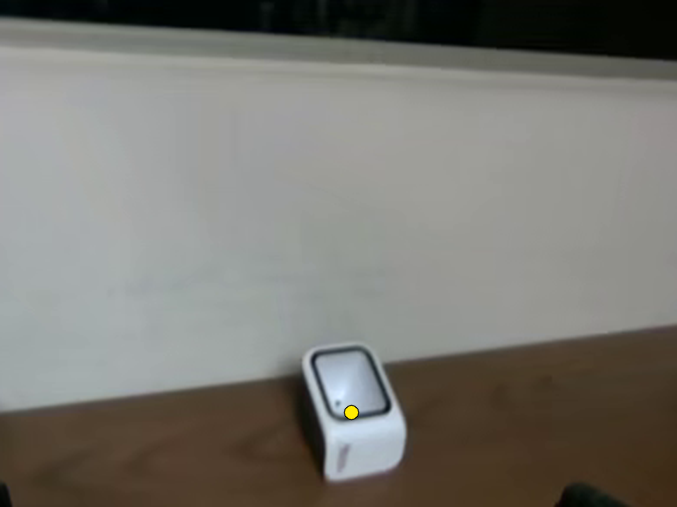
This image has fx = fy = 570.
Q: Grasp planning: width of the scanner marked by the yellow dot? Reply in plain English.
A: To grasp the scanner marked by the yellow dot, the gripper must open about 0.094 metres.
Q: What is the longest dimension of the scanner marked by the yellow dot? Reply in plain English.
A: Measured along its longest side, the scanner marked by the yellow dot is about 0.136 metres.
